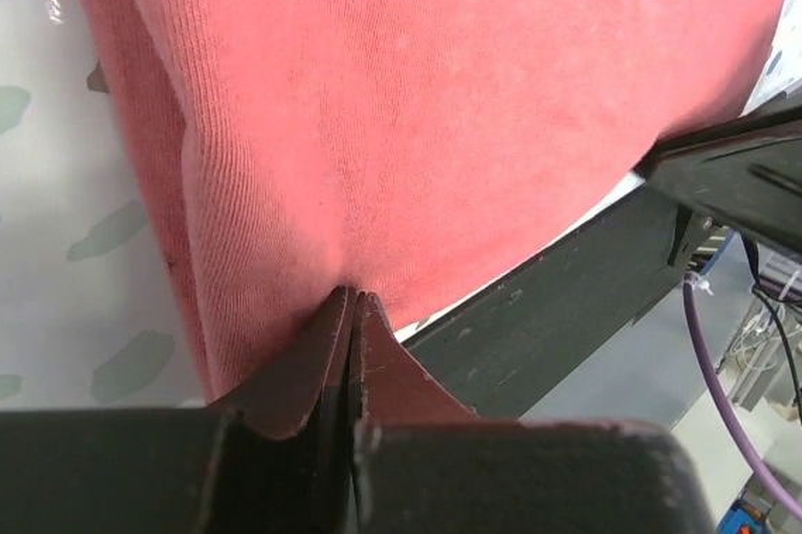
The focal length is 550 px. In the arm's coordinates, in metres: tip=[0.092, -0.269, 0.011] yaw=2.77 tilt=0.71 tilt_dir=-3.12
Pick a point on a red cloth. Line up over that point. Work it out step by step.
Red cloth: at (384, 75)
Spot straight below the gripper: (343, 290)
Gap right in the image ≈ 0.013 m
Gap up in the image ≈ 0.059 m
Image right, in the arm's axes = (cos(yaw), sin(yaw)) = (cos(2.77), sin(2.77)) = (-0.932, 0.363)
Image up, in the arm's axes = (-sin(yaw), cos(yaw)) = (-0.363, -0.932)
Move = gap right * image right + gap up * image up = 0.013 * (-0.932, 0.363) + 0.059 * (-0.363, -0.932) = (-0.034, -0.050) m
Target = tip + move = (0.092, -0.269) + (-0.034, -0.050) = (0.058, -0.319) m
Length of the move = sqrt((-0.034)^2 + (-0.050)^2) = 0.060 m
Lined up before the move (within 0.02 m)? 0.060 >= 0.02, so no
